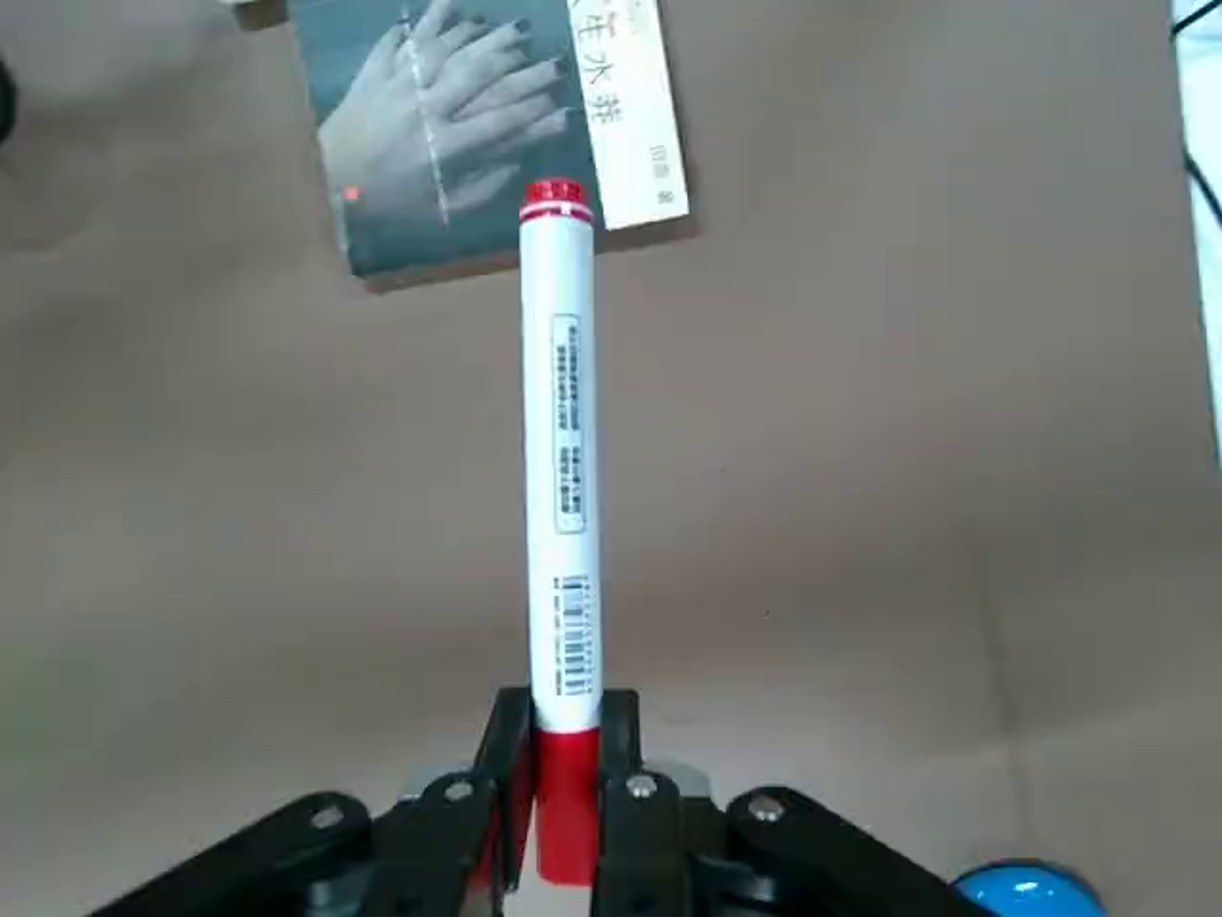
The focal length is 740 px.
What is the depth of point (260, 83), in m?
0.44
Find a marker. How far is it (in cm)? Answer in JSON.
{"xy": [558, 220], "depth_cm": 15.2}
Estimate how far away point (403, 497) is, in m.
0.49
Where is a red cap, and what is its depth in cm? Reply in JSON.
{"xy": [566, 816], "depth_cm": 14.6}
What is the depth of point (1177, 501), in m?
0.48
